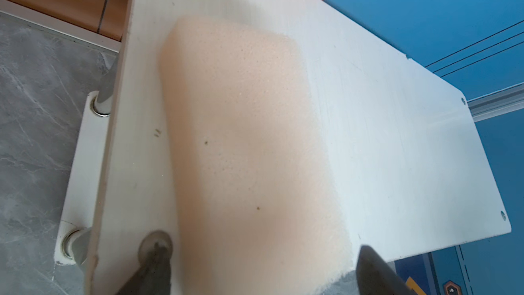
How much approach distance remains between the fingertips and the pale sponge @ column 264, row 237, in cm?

0.7 cm

